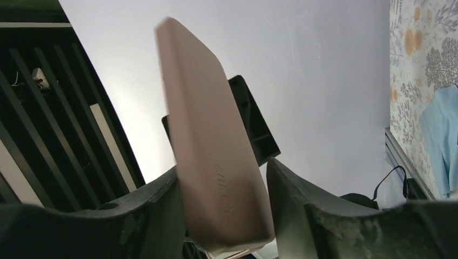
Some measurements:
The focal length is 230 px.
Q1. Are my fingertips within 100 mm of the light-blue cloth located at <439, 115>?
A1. no

